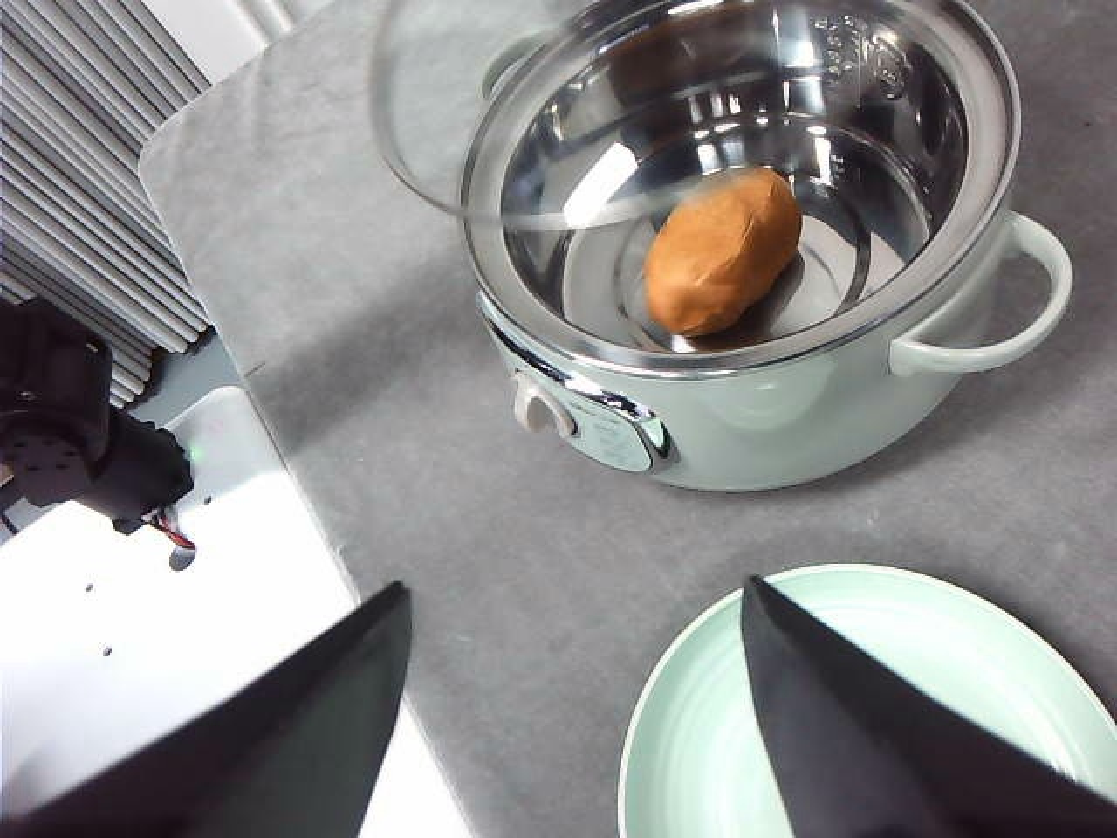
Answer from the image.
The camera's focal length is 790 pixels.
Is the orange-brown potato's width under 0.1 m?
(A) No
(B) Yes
B

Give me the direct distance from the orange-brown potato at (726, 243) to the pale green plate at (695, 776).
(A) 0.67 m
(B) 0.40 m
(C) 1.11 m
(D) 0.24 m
D

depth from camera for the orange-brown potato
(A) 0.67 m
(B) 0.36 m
B

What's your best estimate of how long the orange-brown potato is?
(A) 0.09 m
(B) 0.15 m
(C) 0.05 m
A

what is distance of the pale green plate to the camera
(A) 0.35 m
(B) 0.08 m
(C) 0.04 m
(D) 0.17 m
A

